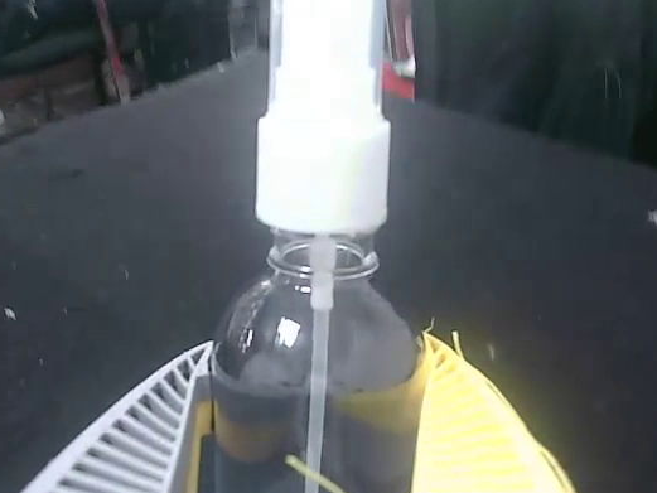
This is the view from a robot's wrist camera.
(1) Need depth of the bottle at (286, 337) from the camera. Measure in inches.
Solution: 4.0 in
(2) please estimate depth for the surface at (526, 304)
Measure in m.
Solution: 0.279 m
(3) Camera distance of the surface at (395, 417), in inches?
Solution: 4.1 in
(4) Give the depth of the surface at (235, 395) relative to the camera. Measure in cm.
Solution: 10.5 cm
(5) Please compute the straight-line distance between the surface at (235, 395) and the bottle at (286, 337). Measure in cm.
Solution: 1.5 cm
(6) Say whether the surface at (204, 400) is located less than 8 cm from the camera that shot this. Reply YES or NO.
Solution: NO
